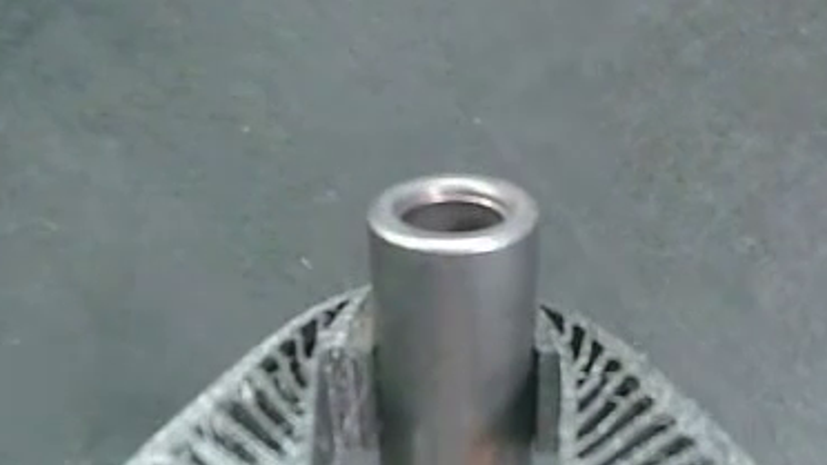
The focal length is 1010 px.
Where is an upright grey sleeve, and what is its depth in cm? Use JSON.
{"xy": [452, 303], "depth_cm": 11.3}
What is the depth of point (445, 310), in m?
0.114
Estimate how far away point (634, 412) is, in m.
0.106
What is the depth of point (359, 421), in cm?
12.0
